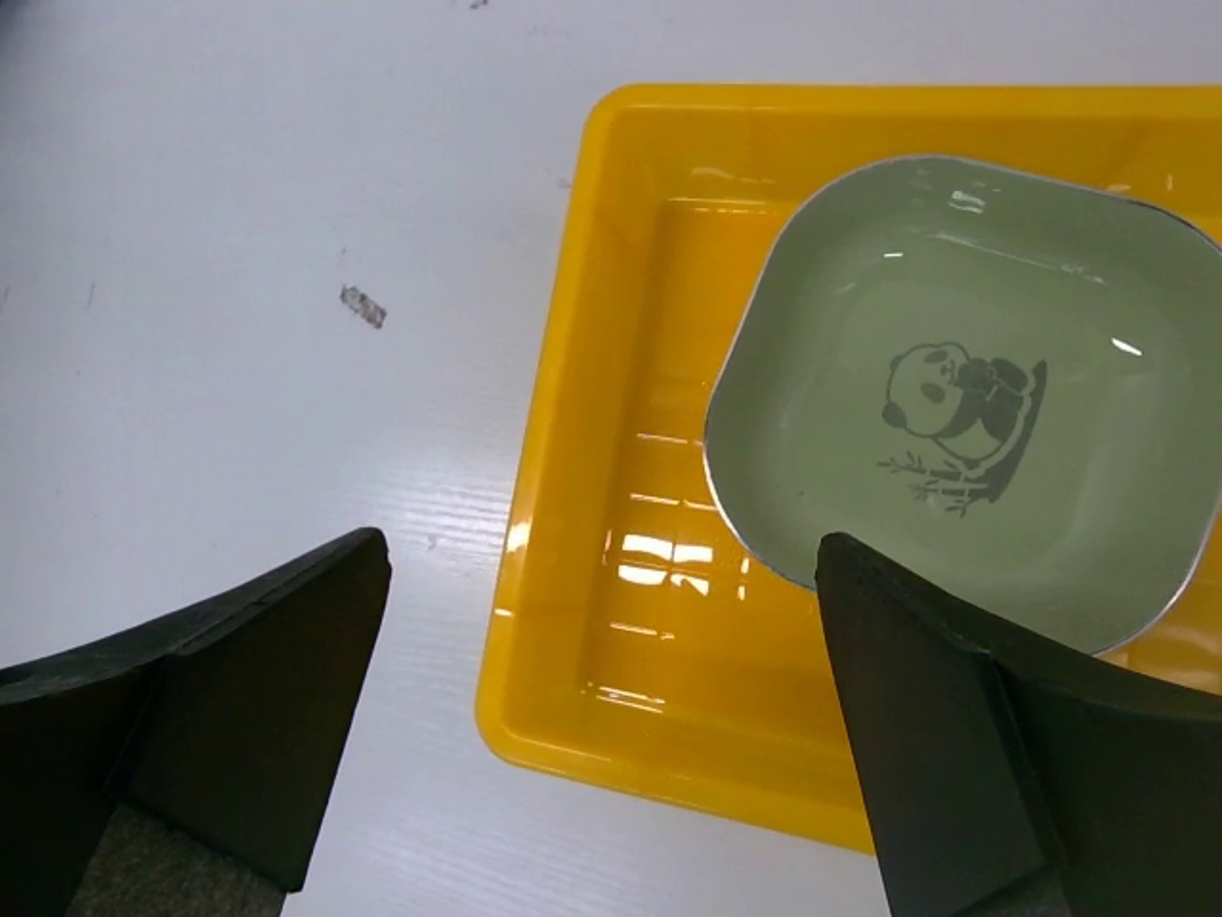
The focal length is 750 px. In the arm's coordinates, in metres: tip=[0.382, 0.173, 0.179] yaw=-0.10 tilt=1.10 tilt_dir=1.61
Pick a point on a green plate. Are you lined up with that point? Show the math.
Green plate: at (969, 381)
Spot straight below the gripper: (724, 582)
Offset right in the picture ~ 0.090 m
Offset up in the picture ~ 0.064 m
Picture right, in the arm's axes = (cos(yaw), sin(yaw)) = (cos(-0.10), sin(-0.10)) = (0.995, -0.100)
Picture up, in the arm's axes = (-sin(yaw), cos(yaw)) = (0.100, 0.995)
Move = offset right * picture right + offset up * picture up = 0.090 * (0.995, -0.100) + 0.064 * (0.100, 0.995) = (0.096, 0.055) m
Target = tip + move = (0.382, 0.173) + (0.096, 0.055) = (0.478, 0.228) m
Length of the move = sqrt(0.096**2 + 0.055**2) = 0.111 m
Lined up (within 0.02 m)? 0.111 >= 0.02, so no
